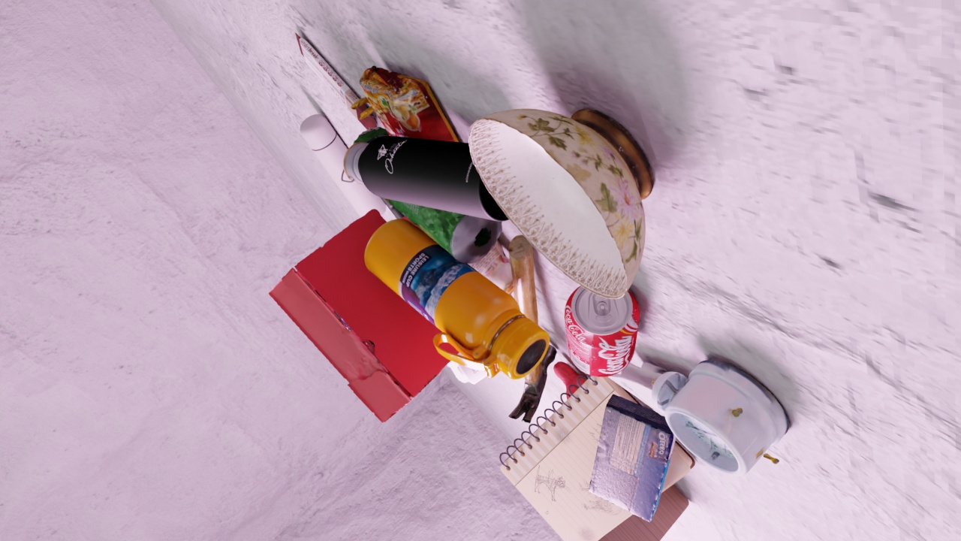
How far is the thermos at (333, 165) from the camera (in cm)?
122.9
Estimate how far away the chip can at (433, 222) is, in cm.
79.5
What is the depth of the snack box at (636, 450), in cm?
79.6
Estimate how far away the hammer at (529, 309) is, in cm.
83.9
